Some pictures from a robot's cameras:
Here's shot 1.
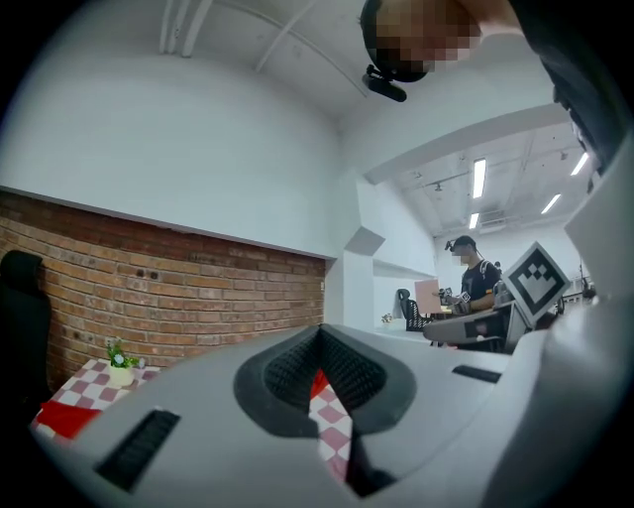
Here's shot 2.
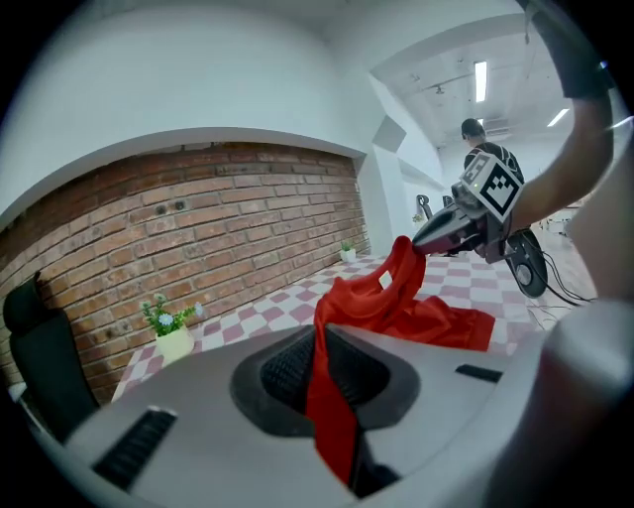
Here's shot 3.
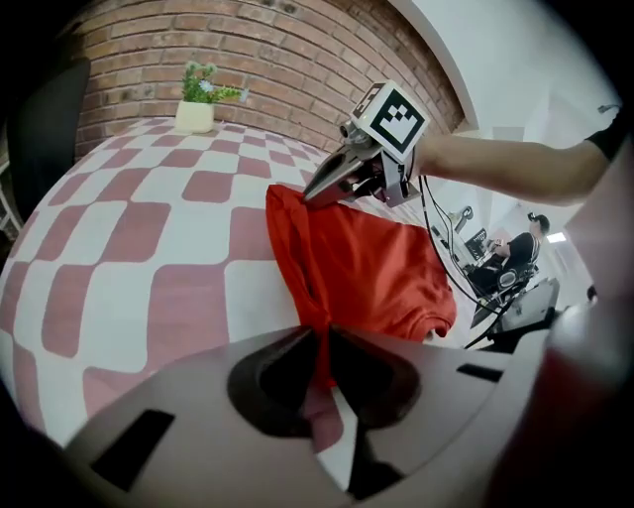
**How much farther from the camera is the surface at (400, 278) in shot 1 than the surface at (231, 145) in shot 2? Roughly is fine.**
177cm

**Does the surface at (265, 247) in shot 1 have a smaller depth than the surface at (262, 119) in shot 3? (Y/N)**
N

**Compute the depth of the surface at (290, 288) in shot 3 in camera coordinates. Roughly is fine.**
Approximately 14cm

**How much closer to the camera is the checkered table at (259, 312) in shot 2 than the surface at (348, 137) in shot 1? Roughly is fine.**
85cm

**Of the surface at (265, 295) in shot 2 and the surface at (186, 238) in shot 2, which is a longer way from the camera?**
The surface at (265, 295) in shot 2

